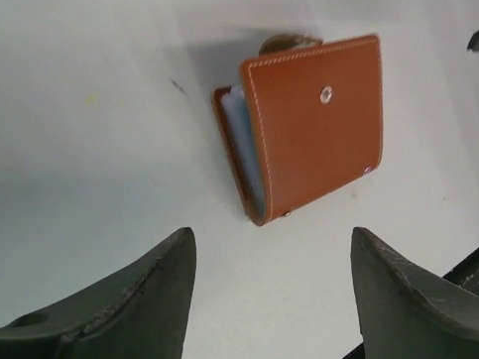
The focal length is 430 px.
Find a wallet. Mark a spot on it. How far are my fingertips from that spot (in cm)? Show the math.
Where the fingertips would meet: at (272, 239), depth: about 14.9 cm
Wallet: at (299, 114), depth: about 21.4 cm
Ahead = object depth - fingertip depth = 21.4 - 14.9 = 6.5 cm
Right of the fingertips: about 1.3 cm
Down from the fingertips: about -5.5 cm
Distance = sqrt(ahead^2 + right^2 + down^2) = sqrt(6.5^2 + 1.3^2 + (-5.5)^2) = 8.6 cm
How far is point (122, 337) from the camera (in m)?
0.080
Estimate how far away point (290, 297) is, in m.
0.230
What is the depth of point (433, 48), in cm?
38.7
